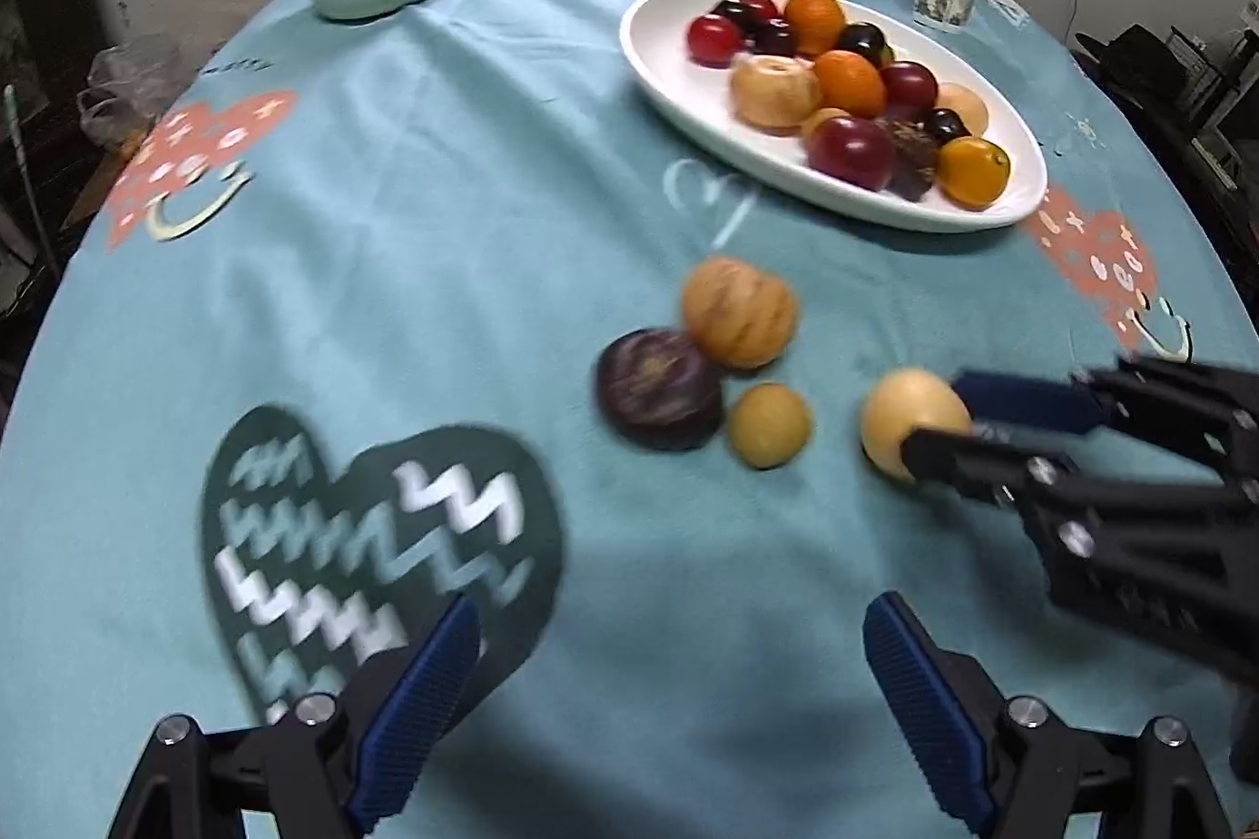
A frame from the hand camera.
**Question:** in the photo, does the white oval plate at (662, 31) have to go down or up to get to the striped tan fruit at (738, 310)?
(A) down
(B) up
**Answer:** (A)

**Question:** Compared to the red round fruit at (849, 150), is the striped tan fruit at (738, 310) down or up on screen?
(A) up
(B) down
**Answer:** (B)

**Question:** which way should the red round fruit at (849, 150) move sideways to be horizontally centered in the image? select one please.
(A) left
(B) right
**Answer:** (A)

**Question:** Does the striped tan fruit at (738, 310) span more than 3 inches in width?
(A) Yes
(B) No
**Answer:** (B)

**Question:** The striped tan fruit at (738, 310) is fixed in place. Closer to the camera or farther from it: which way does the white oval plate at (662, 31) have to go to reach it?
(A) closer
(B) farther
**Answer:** (A)

